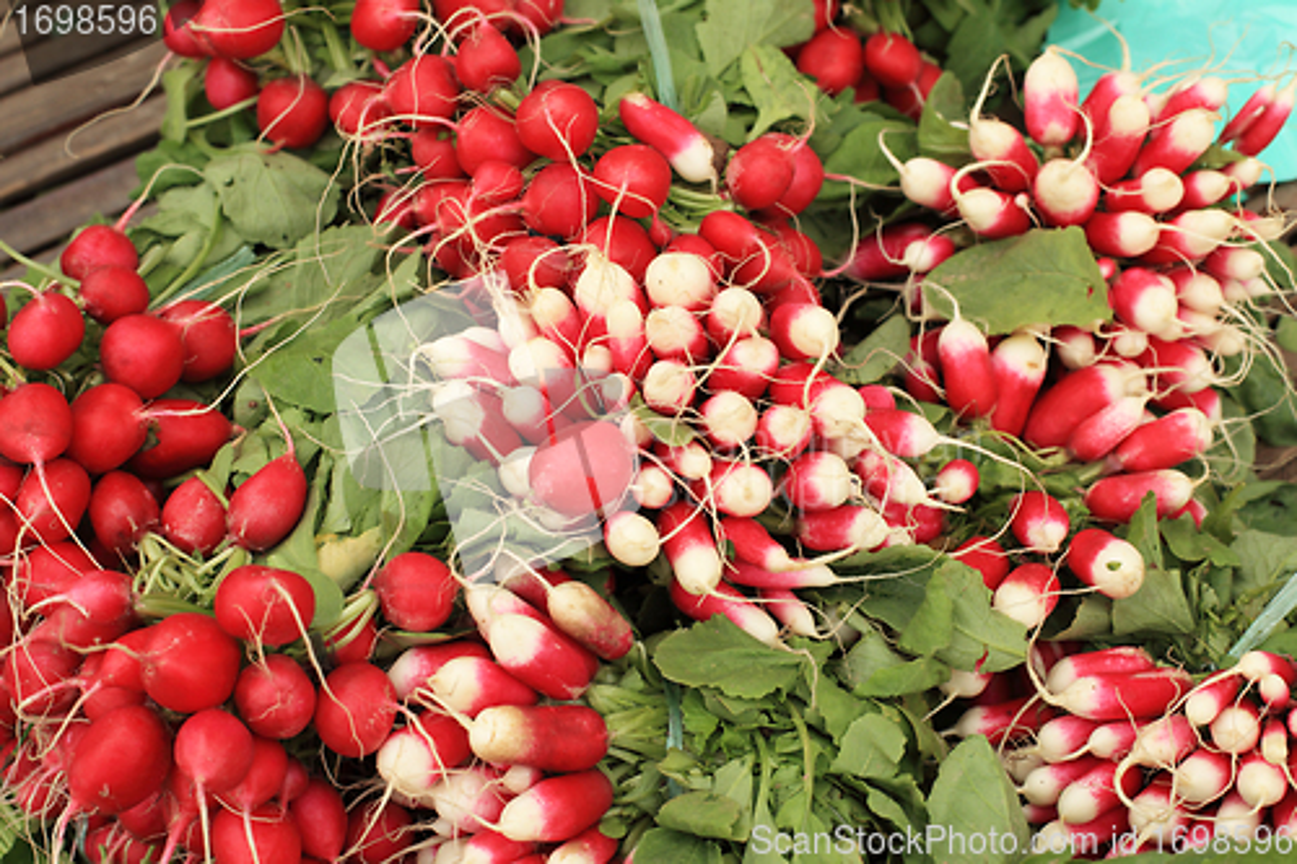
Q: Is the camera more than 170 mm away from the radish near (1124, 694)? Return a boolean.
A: True
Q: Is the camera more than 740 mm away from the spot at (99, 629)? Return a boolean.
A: False
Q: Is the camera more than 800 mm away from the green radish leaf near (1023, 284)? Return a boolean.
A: False
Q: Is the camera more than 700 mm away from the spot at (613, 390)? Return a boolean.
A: False
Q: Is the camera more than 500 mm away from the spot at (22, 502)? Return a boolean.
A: False
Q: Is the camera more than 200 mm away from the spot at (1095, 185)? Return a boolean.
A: True
